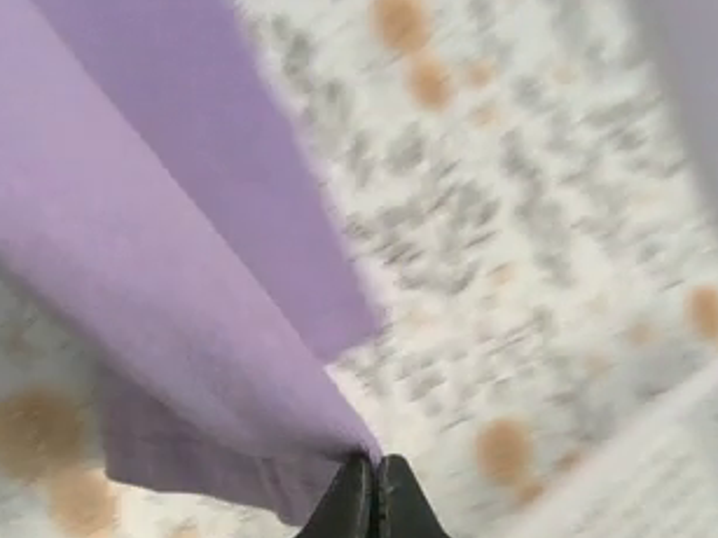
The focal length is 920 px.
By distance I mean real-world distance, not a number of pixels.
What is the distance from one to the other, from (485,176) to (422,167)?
4.5cm

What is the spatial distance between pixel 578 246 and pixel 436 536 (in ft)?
1.666

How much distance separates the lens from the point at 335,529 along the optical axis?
107 mm

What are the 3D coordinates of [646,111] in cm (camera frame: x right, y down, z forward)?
(19.9, -10.8, 64.3)

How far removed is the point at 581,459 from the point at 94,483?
296 millimetres

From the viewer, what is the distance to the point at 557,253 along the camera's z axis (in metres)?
0.583

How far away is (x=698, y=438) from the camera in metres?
0.604

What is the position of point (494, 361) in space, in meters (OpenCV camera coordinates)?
(0.081, 0.056, 0.546)

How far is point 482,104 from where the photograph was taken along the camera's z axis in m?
0.577

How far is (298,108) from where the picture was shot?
0.517 meters

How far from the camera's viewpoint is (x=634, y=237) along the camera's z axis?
24.26 inches

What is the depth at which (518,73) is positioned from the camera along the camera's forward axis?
0.594 metres

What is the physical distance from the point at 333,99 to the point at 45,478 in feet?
0.838

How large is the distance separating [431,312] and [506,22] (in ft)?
0.654

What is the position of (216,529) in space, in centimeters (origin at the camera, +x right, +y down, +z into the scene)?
(-7.1, 13.0, 45.2)

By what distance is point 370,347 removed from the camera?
0.509 m

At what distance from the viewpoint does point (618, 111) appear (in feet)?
2.064

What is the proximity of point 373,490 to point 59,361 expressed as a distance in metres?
0.341
